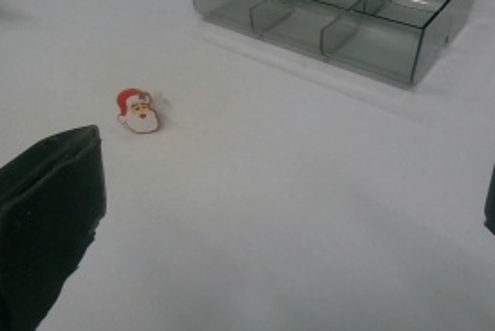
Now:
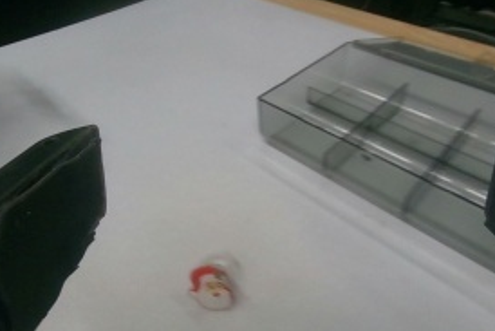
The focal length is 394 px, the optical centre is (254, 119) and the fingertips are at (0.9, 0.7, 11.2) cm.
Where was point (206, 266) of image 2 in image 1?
[131, 89]
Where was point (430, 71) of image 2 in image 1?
out of view
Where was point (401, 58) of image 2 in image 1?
out of view
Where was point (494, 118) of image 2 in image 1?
out of view
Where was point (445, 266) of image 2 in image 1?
[357, 89]
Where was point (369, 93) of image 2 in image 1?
out of view
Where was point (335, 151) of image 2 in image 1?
[260, 7]
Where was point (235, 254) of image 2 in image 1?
[166, 95]
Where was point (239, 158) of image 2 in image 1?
[175, 32]
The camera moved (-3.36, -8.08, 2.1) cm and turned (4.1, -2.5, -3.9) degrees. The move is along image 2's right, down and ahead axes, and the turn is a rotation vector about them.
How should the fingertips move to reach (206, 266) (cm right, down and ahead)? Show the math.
Match in image 1: (131, 89)
Lens distortion: small
Without the rotation = (131, 89) rotated by (-4.1, 2.5, 3.9) degrees = (151, 110)
Shift in y = 110 - 266 = -156 px
Pixels from centre = 110 - 119 = -9 px
Depth = (focal length * move down - pixels from centre * move ahead) / shift = (394 * (-8.08) - (-9) * 2.1) / (-156) = (-3183.52 - (-18.9)) / (-156) = -3164.62 / (-156) = 20.3 cm
Right of the camera = (x - centre x) * depth / focal length = (206 - 254) * 20.3 / 394 = -2.5 cm
Down from the camera = (y - centre y) * depth / focal length = (266 - 119) * 20.3 / 394 = 7.6 cm
From the fingertips = (right, down, depth) - fingertips = (-2.5, 7.6, 20.3) - (0.9, 0.7, 11.2) = (-3.4, 6.9, 9.1) cm
Between the fingers? no
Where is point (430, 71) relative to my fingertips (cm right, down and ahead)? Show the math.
Match in image 1: out of view, so can't triangulate
Depth: about 32.1 cm
Right of the camera: about 14.5 cm
Down from the camera: about -3.9 cm
From the fingertips = (right, down, depth) - fingertips = (14.5, -3.9, 32.1) - (0.9, 0.7, 11.2) = (13.6, -4.6, 20.9) cm
Between the fingers? no
